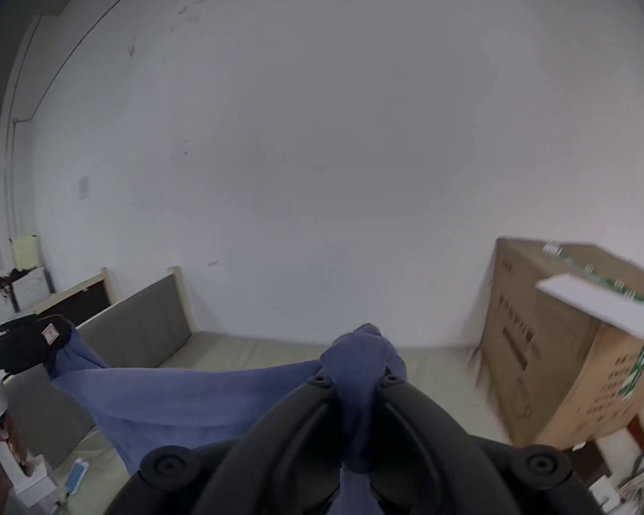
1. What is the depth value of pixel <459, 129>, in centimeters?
73.2 centimeters
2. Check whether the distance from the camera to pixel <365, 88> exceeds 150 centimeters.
no
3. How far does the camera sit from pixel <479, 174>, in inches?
29.9 inches
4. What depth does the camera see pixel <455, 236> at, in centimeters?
85.1 centimeters
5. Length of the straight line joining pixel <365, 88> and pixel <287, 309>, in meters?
0.976 meters
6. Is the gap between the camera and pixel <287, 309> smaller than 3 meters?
yes
